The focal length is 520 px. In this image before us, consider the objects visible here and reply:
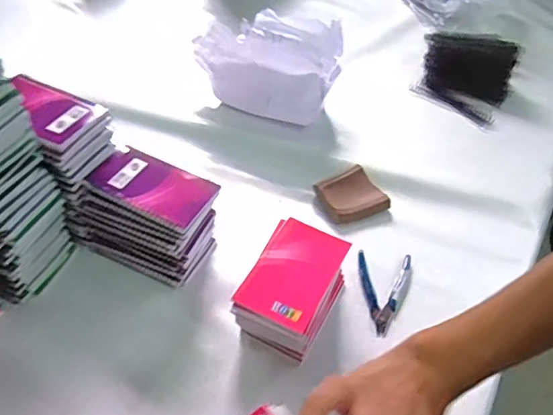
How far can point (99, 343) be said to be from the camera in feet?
1.940

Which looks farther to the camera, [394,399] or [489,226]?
[489,226]

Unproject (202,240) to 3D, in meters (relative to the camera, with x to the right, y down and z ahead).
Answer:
(-0.096, 0.043, 0.679)

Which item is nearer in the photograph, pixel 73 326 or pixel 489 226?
pixel 73 326

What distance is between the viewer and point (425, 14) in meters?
1.233

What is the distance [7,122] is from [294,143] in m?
0.455

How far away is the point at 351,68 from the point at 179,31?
429mm

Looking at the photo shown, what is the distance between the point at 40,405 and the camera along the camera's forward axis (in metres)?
0.542

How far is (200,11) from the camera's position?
127.8cm

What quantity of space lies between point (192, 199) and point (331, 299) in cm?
19.7

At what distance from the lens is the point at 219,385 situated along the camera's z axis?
584mm

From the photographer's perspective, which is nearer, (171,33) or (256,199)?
(256,199)

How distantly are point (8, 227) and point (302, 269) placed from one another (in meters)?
0.320

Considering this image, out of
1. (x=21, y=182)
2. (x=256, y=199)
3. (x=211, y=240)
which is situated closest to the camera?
(x=21, y=182)

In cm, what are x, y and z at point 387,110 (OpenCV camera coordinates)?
(22.9, -20.0, 107.5)

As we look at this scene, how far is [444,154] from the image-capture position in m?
1.003

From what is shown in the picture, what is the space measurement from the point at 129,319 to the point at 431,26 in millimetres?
986

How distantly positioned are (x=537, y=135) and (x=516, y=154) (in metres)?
0.050

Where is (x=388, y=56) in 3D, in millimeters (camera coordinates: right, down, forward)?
(255, -344, 1193)

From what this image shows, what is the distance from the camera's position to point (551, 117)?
1.051m

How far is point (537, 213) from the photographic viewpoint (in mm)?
809

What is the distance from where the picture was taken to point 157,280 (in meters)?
0.661

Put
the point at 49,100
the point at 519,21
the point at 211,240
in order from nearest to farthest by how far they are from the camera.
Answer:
the point at 49,100, the point at 211,240, the point at 519,21
